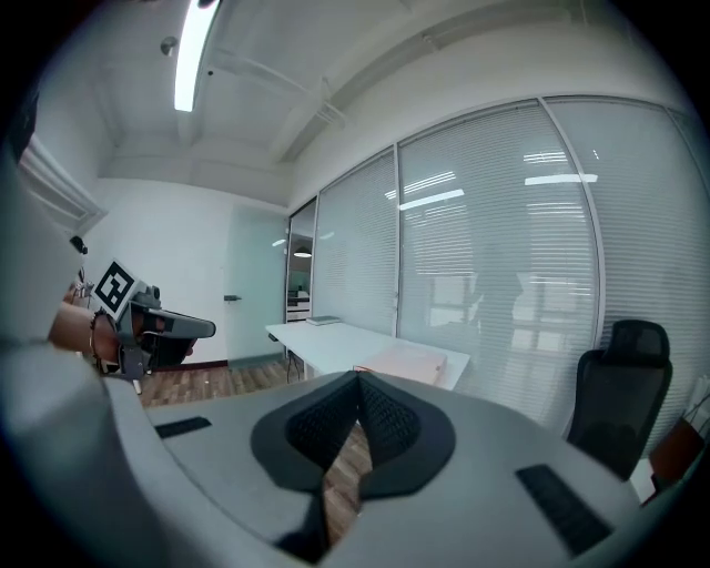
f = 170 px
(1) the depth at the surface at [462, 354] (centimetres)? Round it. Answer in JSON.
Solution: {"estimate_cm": 74}
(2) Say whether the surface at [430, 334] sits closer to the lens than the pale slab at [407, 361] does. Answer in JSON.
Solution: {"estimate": false}
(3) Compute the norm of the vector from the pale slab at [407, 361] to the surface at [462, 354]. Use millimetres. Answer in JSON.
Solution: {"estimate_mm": 420}
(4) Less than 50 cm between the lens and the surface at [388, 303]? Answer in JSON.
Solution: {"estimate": false}
